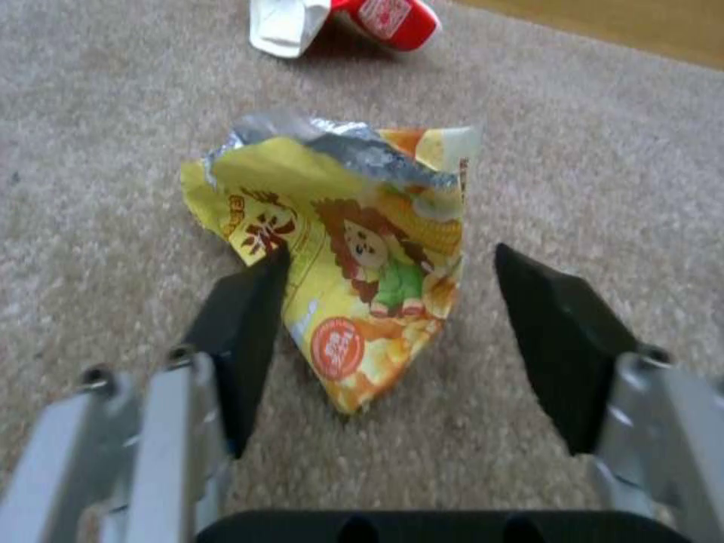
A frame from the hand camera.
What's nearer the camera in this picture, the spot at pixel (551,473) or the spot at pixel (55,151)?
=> spot at pixel (551,473)
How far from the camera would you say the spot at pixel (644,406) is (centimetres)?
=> 7.7
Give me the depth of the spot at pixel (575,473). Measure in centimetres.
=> 14.8
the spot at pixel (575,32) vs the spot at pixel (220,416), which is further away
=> spot at pixel (575,32)
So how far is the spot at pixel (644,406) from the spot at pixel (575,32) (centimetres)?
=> 44.7
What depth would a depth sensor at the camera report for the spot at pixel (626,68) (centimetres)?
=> 40.6
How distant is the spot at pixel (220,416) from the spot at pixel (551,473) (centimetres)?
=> 13.1
